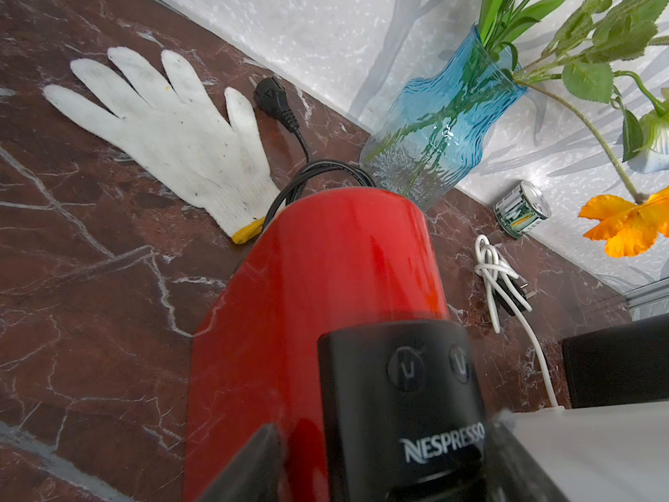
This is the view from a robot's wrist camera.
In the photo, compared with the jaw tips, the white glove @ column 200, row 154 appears higher.
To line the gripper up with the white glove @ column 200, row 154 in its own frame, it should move 17 centimetres to the left and 4 centimetres up.
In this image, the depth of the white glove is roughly 30 centimetres.
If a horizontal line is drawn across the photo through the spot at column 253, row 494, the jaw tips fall above it.
